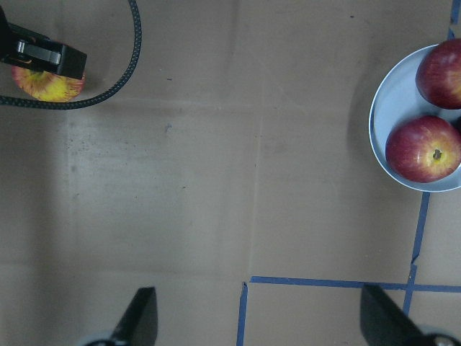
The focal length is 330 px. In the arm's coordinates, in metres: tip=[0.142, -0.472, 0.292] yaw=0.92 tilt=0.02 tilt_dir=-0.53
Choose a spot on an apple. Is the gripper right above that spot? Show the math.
Apple: at (423, 147)
Going straight down, the gripper lands at: (242, 190)
Offset right in the picture: about 0.203 m
Offset up in the picture: about 0.057 m
Picture right, in the arm's axes = (cos(yaw), sin(yaw)) = (cos(0.92), sin(0.92)) = (0.606, 0.796)
Picture up, in the arm's axes = (-sin(yaw), cos(yaw)) = (-0.796, 0.606)
Move = offset right * picture right + offset up * picture up = 0.203 * (0.606, 0.796) + 0.057 * (-0.796, 0.606) = (0.078, 0.196) m
Target = tip + move = (0.142, -0.472) + (0.078, 0.196) = (0.220, -0.276) m
Length of the move = sqrt(0.078^2 + 0.196^2) = 0.211 m
Lined up (within 0.02 m)? 0.211 >= 0.02, so no
